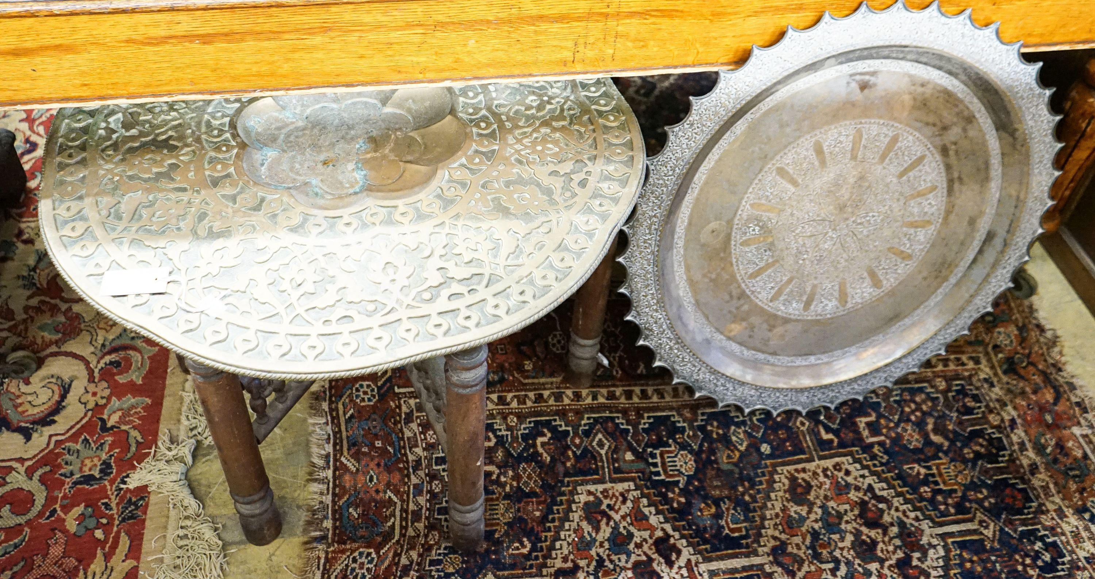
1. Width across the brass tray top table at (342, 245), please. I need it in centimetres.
about 56.0 centimetres
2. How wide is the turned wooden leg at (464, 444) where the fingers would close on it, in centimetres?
about 3.7 centimetres
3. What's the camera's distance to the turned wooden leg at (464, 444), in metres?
about 1.437 metres
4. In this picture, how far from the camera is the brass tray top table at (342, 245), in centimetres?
about 131.4 centimetres
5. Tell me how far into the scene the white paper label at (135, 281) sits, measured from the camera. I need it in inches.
about 50.1 inches
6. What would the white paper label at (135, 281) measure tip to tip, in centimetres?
about 6.3 centimetres
